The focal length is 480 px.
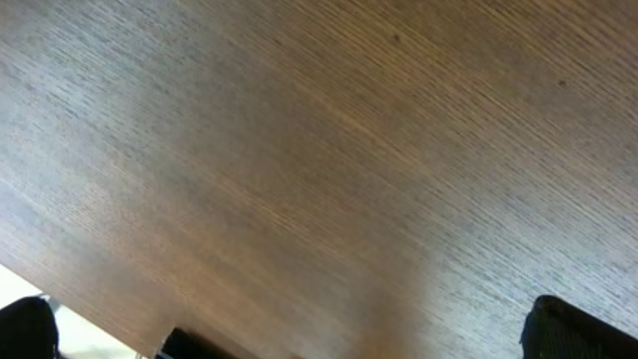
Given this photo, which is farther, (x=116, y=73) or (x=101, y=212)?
(x=101, y=212)

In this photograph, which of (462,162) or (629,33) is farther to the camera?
(462,162)

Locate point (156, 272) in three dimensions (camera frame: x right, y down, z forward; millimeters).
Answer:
(-108, 61, 318)

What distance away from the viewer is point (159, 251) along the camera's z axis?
0.305 metres

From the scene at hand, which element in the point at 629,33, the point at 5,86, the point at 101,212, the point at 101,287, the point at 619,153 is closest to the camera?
the point at 629,33

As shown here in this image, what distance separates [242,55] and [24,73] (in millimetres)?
134

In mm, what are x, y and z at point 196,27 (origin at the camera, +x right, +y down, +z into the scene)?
(-56, -70, 214)

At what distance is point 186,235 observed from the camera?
29.0 centimetres

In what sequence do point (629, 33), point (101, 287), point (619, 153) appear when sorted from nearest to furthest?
point (629, 33)
point (619, 153)
point (101, 287)

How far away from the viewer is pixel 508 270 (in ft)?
0.803

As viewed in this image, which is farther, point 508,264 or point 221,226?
point 221,226

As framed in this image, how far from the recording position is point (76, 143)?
272mm

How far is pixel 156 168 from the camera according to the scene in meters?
0.267

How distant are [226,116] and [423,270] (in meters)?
0.130

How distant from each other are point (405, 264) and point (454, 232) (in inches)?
1.34

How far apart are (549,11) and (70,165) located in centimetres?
26.4

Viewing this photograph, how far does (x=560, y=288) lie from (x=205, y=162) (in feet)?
0.621

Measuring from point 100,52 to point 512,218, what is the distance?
21.6 cm

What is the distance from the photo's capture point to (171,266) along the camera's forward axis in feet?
1.017

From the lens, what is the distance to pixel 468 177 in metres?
0.222

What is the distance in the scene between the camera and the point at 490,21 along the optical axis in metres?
0.183

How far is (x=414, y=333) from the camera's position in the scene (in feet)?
0.937

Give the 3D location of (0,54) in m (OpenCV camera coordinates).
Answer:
(-0.175, -0.069, 0.251)
